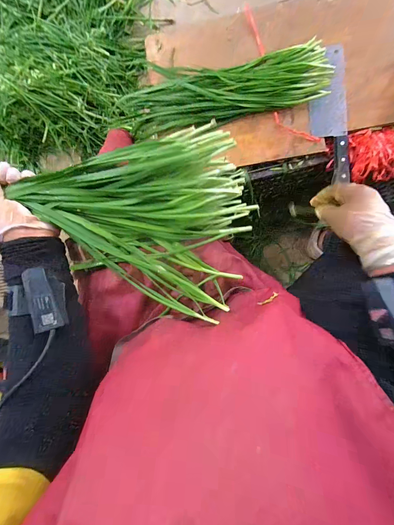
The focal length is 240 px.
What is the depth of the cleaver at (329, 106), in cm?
48.4
